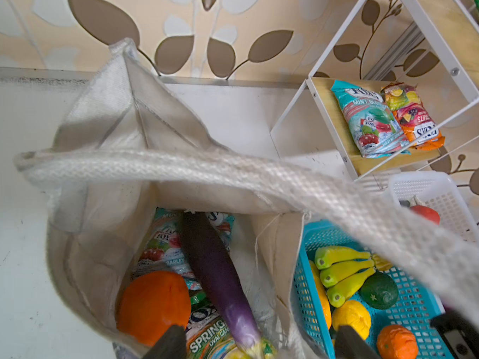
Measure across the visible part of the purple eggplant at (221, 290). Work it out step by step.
Physical size ≈ 4.1 cm
Edges: (209, 298), (239, 281)
Size in pixels = √((239 - 209)² + (298 - 281)²) = 34 px
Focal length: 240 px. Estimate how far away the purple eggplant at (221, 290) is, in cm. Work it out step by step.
Depth = focal length × physical size / size in pixels = 240 × 4.1 / 34 = 28.9 cm
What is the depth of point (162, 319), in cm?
25.0
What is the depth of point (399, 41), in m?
0.70
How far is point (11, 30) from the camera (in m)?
0.37
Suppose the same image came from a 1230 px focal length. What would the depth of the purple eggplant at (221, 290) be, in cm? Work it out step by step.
Depth = focal length × physical size / size in pixels = 1230 × 4.1 / 34 = 148.3 cm
